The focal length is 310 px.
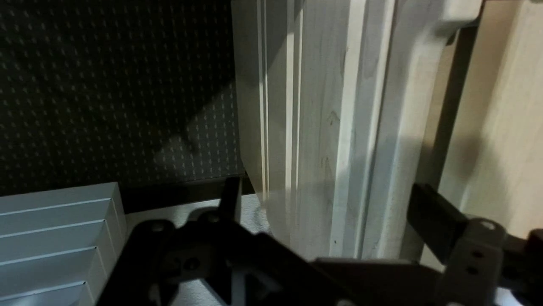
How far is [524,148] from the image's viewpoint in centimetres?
15.9

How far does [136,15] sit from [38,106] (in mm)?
328

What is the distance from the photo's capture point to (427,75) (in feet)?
0.554

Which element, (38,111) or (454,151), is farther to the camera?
(38,111)

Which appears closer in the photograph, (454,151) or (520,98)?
(520,98)

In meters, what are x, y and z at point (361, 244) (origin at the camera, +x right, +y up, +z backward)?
(0.072, -0.072, -0.250)

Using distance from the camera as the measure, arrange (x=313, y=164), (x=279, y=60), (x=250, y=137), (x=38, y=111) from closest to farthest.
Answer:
1. (x=313, y=164)
2. (x=279, y=60)
3. (x=250, y=137)
4. (x=38, y=111)

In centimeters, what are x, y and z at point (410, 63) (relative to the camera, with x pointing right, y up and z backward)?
(7.4, 4.9, -16.7)

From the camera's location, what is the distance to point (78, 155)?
0.832 metres

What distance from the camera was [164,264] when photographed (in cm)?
9.4

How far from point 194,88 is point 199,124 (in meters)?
0.103

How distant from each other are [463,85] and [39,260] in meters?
0.608

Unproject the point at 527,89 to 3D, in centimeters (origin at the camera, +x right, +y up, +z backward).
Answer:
(11.7, 3.0, -14.4)

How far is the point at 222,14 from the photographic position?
77.4 cm

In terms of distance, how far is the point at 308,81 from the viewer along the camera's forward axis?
31.0 centimetres

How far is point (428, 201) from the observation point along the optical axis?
14.3 cm

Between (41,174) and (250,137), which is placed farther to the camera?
(41,174)

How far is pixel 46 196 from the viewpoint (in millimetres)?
659

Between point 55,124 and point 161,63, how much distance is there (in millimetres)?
308

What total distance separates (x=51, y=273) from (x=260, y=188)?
0.364m

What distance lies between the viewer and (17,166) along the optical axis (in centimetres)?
80.3

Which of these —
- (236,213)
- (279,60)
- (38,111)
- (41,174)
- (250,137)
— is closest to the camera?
(236,213)

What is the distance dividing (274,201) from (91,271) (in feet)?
0.989
